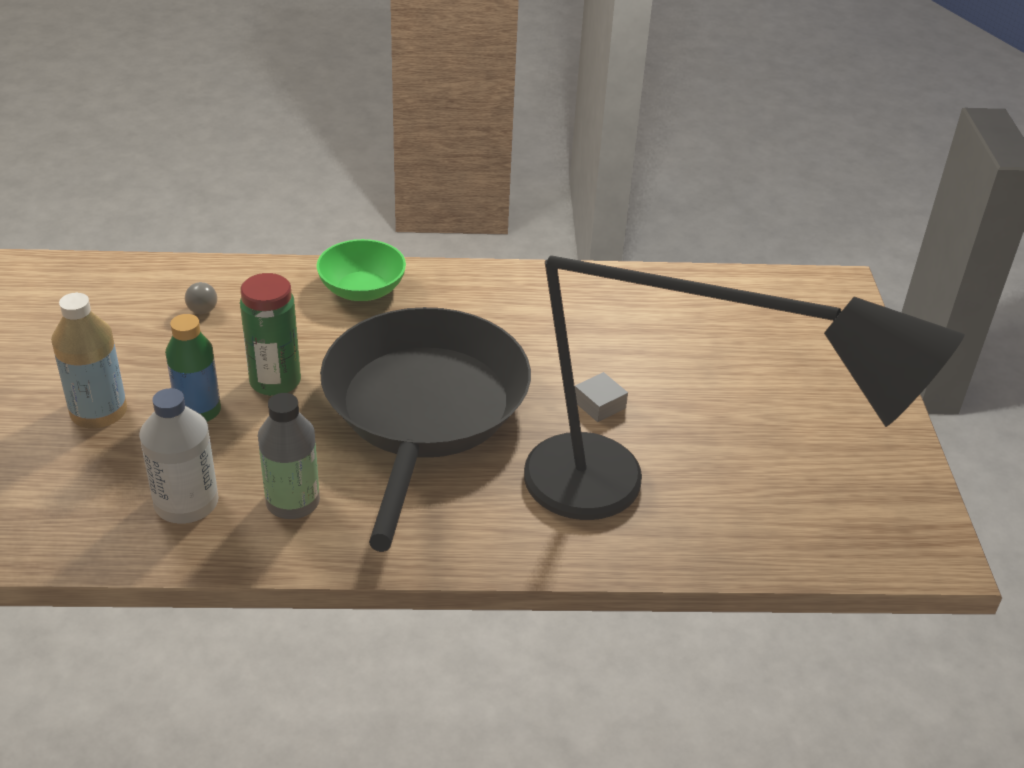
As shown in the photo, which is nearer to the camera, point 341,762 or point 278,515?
point 278,515

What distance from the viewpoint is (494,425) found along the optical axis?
1.402 m

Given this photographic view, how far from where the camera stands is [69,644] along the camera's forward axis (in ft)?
7.234

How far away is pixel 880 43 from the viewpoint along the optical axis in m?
4.125

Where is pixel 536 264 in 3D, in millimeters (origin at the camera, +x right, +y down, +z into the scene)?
(33, -159, 1714)

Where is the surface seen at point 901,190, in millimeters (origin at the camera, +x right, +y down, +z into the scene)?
(1042, -518, 3446)

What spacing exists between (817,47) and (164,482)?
3.297 metres

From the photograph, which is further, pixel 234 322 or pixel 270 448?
pixel 234 322

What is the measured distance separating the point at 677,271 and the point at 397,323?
40.1cm

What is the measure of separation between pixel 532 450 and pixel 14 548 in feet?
1.792

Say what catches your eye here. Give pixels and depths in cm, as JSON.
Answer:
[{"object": "ball", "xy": [201, 298], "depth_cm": 157.6}, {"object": "jar", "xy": [270, 334], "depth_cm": 142.6}]

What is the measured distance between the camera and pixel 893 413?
1.063 metres

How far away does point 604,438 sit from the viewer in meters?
1.434

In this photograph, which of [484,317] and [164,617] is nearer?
[484,317]

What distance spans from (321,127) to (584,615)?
182.5cm

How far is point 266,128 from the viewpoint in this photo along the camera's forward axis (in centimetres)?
355.9

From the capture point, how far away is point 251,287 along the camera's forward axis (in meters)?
1.417

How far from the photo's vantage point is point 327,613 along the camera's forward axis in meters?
2.279
